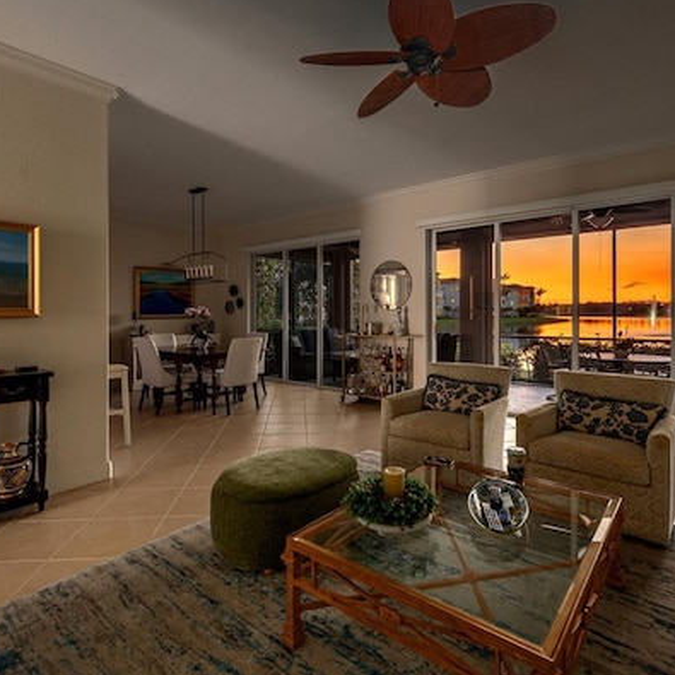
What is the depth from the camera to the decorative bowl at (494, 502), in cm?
182.7
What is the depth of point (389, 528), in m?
1.608
